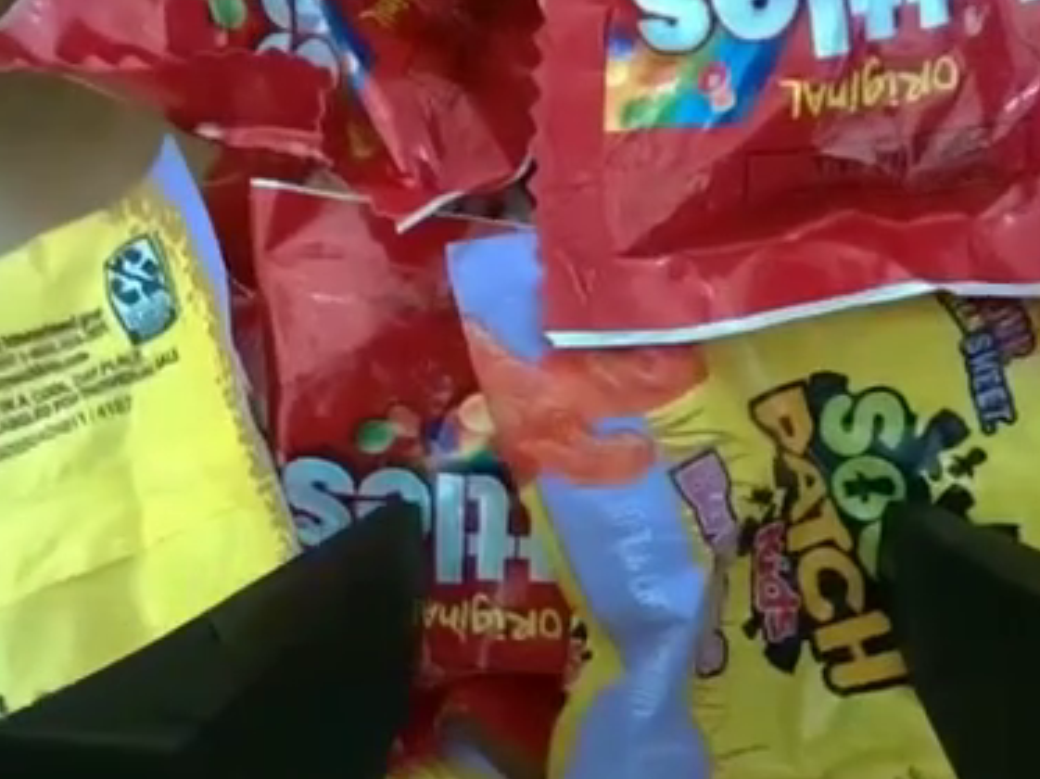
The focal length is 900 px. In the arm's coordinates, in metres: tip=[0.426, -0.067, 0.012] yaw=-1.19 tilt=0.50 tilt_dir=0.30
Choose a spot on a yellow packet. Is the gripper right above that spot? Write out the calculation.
Yellow packet: at (830, 552)
Going straight down, the gripper lands at: (655, 550)
Gap right in the image: about 0.017 m
Gap up in the image: about 0.000 m
Image right, in the arm's axes = (cos(yaw), sin(yaw)) = (cos(-1.19), sin(-1.19)) = (0.372, -0.928)
Image up, in the arm's axes = (-sin(yaw), cos(yaw)) = (0.928, 0.372)
Move = gap right * image right + gap up * image up = 0.017 * (0.372, -0.928) + 0.000 * (0.928, 0.372) = (0.006, -0.016) m
Goal = tip + move = (0.426, -0.067) + (0.006, -0.016) = (0.432, -0.083) m
Length of the move = sqrt(0.006^2 + (-0.016)^2) = 0.017 m
Lined up (within 0.02 m)? 0.017 < 0.02, so yes
